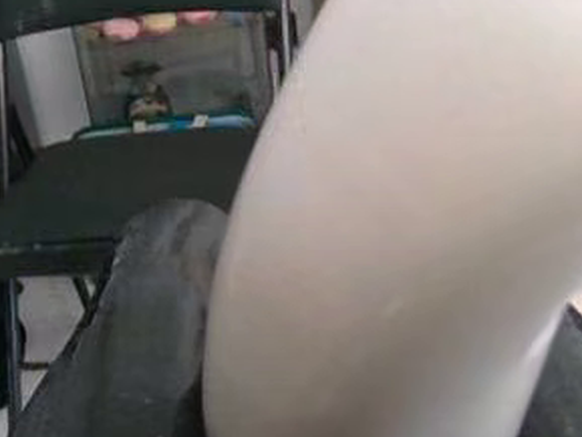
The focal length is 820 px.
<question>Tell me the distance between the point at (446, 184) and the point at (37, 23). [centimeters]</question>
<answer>105 cm</answer>
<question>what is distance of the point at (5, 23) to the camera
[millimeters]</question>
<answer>1017 mm</answer>
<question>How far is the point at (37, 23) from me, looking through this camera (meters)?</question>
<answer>1.02 m</answer>
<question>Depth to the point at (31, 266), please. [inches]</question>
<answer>34 in</answer>
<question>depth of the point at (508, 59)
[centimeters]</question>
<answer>6 cm</answer>
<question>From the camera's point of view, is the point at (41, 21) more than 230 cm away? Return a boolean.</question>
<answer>false</answer>
